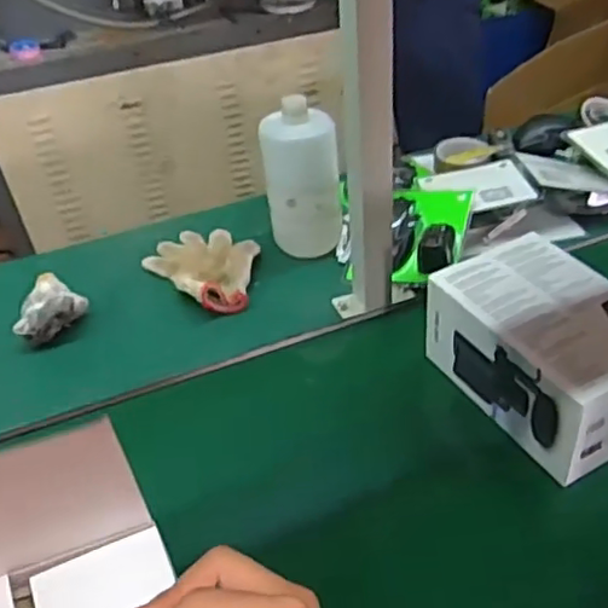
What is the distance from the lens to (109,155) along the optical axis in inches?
76.48

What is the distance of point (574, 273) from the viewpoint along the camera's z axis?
0.75 metres

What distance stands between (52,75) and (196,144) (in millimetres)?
406

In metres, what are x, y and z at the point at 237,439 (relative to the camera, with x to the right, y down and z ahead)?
(-0.073, 0.154, 0.809)

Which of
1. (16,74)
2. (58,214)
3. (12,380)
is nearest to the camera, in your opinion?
(12,380)

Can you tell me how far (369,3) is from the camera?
68.0 cm

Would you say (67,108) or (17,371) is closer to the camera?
(17,371)

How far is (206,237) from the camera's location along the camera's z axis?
42.89 inches

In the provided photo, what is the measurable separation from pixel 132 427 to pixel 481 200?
55.3 centimetres

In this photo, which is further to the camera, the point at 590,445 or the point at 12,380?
the point at 12,380

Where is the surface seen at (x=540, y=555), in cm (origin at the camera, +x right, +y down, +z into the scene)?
(25.4, 27.0, 73.6)

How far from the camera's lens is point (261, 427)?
805 mm

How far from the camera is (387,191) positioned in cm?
80.3

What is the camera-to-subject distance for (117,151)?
1940 millimetres

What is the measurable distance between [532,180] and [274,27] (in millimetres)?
1123

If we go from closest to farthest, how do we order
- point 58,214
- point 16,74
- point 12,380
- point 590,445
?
point 590,445 < point 12,380 < point 16,74 < point 58,214

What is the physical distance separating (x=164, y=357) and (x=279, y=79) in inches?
51.09

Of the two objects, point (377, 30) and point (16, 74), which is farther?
point (16, 74)

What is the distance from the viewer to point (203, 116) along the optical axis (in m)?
2.05

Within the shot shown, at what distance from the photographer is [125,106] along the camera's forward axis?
1.89 metres

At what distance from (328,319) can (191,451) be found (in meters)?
0.23

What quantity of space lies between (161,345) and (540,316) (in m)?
0.46

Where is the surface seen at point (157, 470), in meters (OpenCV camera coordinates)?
(-0.165, 0.192, 0.826)
